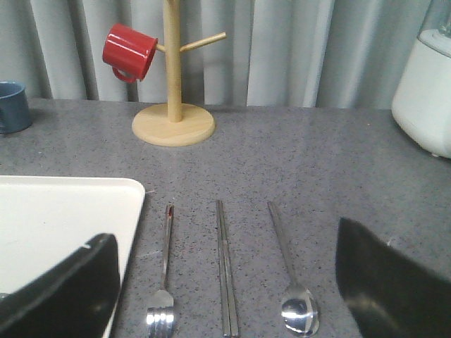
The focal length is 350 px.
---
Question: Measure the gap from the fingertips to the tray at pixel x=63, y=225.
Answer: 361 millimeters

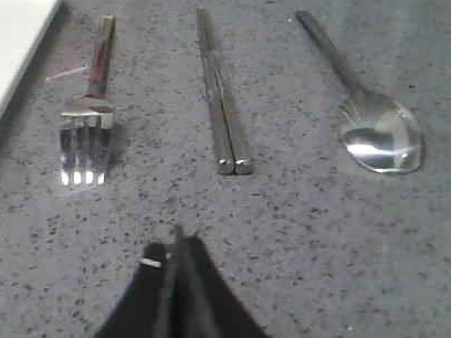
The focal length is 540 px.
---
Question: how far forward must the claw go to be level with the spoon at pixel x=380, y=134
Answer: 135 millimeters

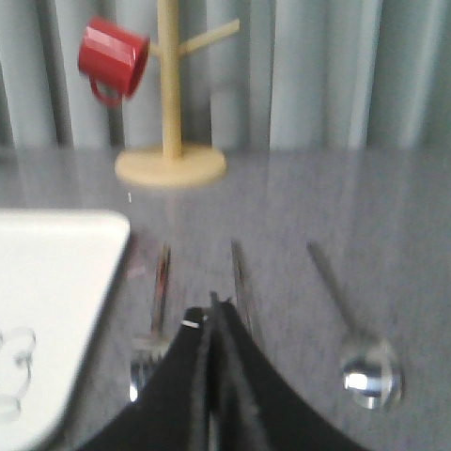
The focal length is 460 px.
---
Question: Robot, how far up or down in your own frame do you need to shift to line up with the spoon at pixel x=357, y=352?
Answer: Down: 113 millimeters

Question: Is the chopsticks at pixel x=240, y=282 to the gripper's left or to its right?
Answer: Right

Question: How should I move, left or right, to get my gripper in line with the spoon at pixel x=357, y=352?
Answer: Right

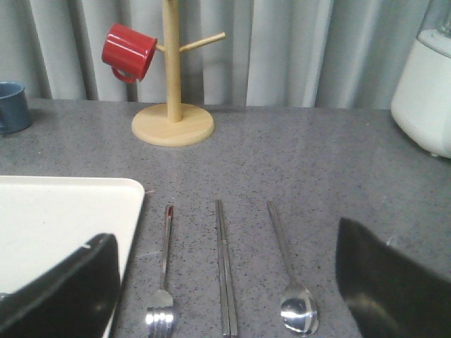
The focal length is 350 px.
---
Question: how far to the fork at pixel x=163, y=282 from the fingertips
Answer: 269 millimeters

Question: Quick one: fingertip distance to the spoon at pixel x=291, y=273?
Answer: 283 millimeters

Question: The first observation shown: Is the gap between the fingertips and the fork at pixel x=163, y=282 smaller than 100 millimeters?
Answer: No

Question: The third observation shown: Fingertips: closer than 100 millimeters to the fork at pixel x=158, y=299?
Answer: No

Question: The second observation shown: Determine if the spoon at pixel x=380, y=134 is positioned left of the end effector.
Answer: No

